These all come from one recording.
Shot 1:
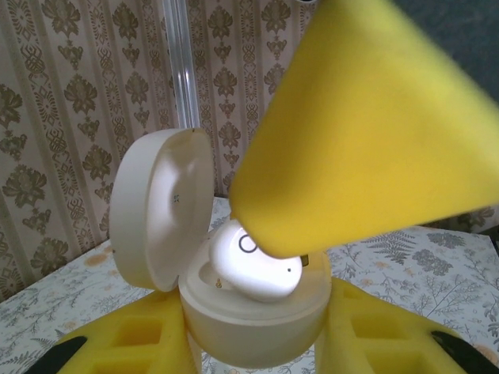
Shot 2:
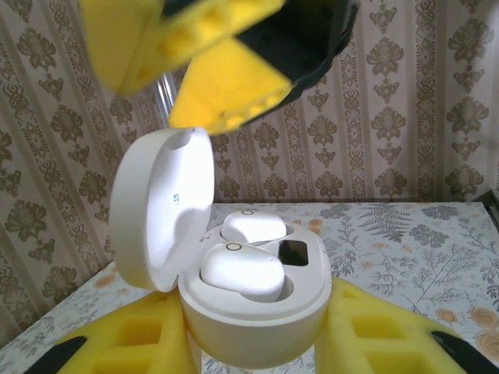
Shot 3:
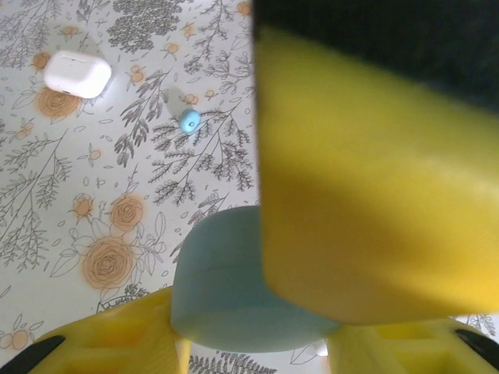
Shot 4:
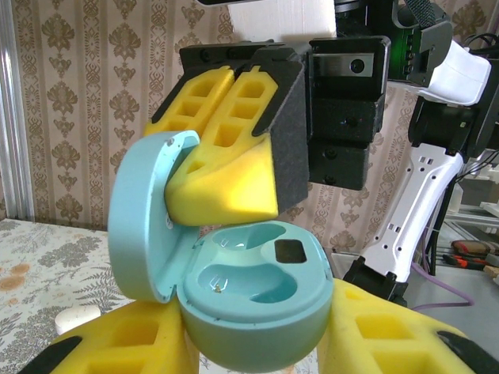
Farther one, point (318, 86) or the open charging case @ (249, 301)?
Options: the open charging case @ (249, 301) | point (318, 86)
point (318, 86)
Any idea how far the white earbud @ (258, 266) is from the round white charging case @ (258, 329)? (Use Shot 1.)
1.3 cm.
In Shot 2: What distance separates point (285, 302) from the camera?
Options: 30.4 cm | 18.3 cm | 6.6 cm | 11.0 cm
6.6 cm
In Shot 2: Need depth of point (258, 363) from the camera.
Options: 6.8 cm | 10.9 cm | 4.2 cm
6.8 cm
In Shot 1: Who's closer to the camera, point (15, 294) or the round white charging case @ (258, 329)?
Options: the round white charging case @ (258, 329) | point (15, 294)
the round white charging case @ (258, 329)
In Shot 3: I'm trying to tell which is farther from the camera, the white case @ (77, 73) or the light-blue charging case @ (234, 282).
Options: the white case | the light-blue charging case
the white case
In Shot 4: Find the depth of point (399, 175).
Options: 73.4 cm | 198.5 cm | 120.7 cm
73.4 cm
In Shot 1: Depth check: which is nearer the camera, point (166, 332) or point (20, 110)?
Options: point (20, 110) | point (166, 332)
point (166, 332)
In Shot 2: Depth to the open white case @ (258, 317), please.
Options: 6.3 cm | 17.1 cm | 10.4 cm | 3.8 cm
6.3 cm
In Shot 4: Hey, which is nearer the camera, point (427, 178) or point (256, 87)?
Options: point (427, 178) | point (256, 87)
point (256, 87)
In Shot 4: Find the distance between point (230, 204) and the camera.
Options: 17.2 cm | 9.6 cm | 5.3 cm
9.6 cm
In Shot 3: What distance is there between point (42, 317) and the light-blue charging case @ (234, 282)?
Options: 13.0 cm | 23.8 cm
23.8 cm
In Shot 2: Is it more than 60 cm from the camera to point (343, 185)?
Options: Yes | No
Yes
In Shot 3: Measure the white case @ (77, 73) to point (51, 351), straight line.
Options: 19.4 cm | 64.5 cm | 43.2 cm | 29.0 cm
29.0 cm
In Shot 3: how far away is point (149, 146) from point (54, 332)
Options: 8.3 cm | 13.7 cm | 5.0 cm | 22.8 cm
22.8 cm
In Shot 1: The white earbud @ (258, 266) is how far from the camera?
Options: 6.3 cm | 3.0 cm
6.3 cm
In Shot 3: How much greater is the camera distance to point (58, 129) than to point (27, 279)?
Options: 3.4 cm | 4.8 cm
4.8 cm
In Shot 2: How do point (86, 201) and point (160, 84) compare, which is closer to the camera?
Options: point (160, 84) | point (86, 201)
point (86, 201)
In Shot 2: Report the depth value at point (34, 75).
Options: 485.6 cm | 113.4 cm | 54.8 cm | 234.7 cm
54.8 cm
